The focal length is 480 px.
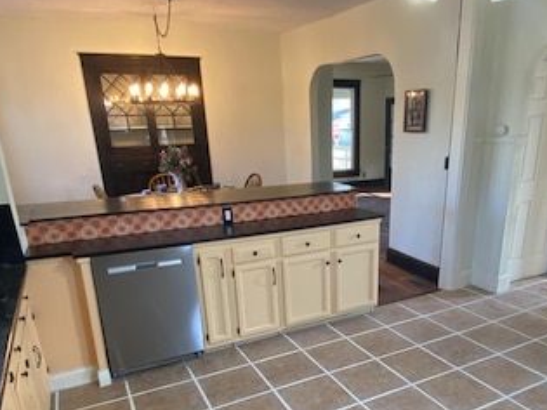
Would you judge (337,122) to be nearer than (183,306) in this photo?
No

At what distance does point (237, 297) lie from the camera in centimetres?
330

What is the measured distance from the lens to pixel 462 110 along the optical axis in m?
3.97

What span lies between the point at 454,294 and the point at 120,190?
180 inches

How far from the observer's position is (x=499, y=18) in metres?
3.93

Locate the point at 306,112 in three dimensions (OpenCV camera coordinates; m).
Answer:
(0.50, -1.21, 6.87)

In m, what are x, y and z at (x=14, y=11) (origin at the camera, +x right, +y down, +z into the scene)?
(-2.72, -1.99, 5.86)

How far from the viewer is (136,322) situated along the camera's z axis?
3.03m

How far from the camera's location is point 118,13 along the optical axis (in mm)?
6005

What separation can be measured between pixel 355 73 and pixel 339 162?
1785 millimetres

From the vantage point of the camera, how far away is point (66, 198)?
647 centimetres

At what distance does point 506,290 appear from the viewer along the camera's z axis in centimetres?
415

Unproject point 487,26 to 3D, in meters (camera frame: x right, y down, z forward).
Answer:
(1.72, -1.38, 3.94)

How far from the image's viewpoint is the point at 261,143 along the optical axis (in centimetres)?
729

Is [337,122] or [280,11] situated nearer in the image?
[280,11]

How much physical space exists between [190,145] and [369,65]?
4.79 m

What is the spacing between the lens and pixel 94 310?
2937mm

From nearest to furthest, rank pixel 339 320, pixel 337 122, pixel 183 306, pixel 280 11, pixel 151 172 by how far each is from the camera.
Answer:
pixel 183 306, pixel 339 320, pixel 280 11, pixel 151 172, pixel 337 122

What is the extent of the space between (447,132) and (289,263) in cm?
189

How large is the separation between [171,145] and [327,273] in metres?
3.87

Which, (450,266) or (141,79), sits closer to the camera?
(450,266)

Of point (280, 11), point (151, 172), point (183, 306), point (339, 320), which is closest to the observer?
point (183, 306)

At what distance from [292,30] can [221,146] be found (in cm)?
181
